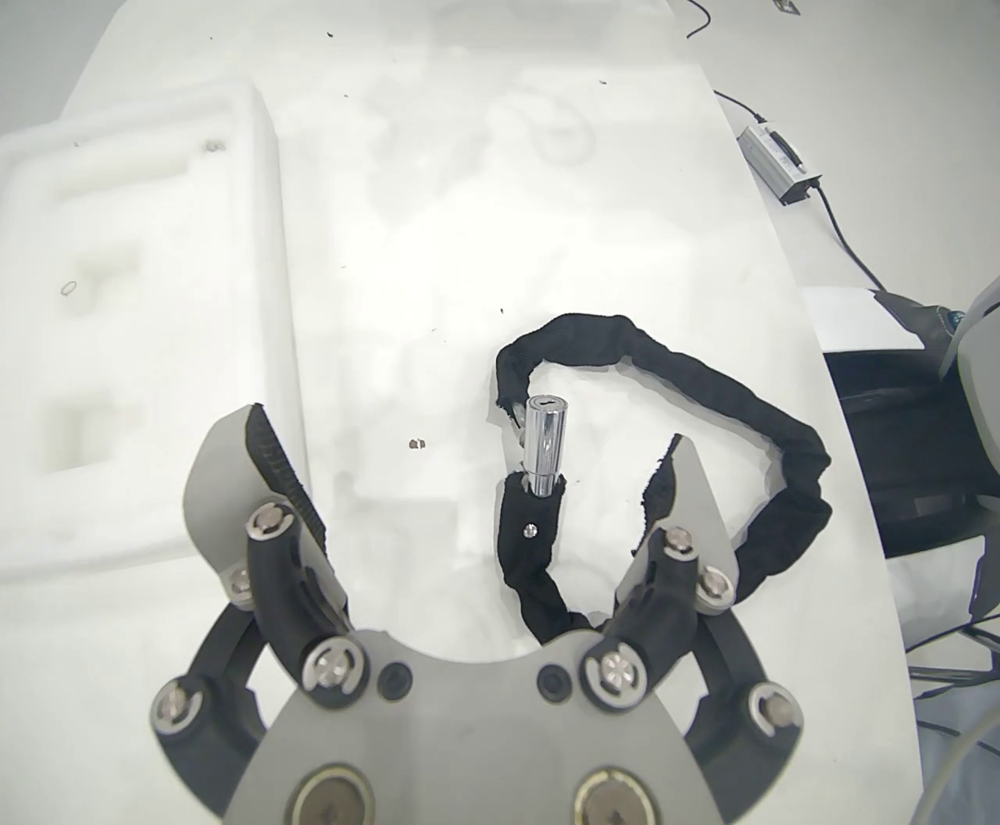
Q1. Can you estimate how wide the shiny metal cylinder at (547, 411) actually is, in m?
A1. 0.018 m.

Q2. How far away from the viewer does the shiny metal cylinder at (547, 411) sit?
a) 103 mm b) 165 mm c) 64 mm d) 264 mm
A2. b

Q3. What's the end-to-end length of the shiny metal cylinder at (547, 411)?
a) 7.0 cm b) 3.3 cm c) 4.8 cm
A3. c

